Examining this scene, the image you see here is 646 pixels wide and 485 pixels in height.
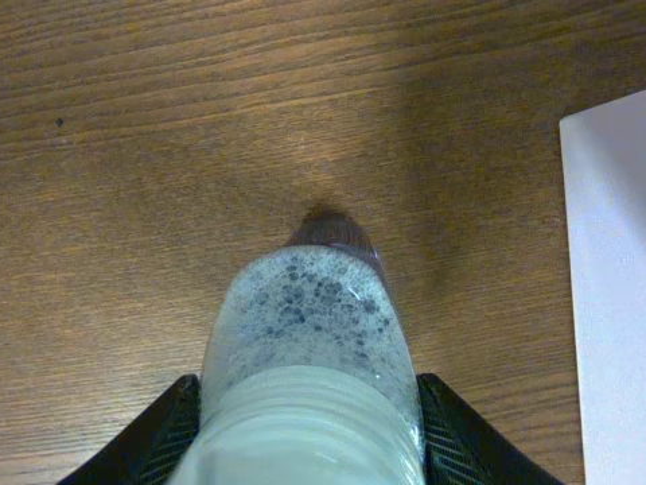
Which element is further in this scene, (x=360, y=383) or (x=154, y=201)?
(x=154, y=201)

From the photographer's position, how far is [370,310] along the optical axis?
88mm

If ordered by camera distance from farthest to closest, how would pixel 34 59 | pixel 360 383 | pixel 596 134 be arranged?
pixel 34 59 → pixel 596 134 → pixel 360 383

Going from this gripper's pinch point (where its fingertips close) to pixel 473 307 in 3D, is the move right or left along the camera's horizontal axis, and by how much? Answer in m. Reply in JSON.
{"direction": "right", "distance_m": 0.066}

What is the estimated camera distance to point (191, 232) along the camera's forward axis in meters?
0.196

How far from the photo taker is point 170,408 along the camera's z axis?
0.075 meters

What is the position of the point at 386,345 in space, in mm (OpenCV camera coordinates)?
(12, 20, 86)

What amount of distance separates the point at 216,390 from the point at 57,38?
192mm

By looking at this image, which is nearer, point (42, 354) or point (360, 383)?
point (360, 383)

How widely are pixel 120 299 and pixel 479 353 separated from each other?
0.165 metres

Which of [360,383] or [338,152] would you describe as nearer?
[360,383]

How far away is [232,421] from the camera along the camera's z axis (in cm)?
7.3

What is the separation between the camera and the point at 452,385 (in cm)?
19.1

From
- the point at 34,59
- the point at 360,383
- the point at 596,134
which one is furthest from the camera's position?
the point at 34,59

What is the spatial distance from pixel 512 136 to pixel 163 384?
0.623ft

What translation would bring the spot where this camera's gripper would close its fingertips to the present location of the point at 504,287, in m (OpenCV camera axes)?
(0.079, -0.015, 0.089)

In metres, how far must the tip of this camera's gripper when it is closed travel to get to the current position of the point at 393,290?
0.101

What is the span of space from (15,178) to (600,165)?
25.7cm

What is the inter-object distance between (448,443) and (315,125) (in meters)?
0.142

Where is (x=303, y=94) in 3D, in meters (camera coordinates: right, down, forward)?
(-0.008, -0.062, 0.184)

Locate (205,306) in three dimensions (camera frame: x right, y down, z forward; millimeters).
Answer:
(-54, 29, 199)

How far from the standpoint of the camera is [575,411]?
186mm

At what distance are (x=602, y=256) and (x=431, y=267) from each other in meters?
0.067

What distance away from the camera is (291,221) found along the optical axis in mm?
190

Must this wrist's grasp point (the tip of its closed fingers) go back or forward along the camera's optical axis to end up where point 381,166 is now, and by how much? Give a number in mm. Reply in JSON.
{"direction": "forward", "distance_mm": 89}

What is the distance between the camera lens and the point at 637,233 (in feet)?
0.569

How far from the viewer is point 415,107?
18.0 centimetres
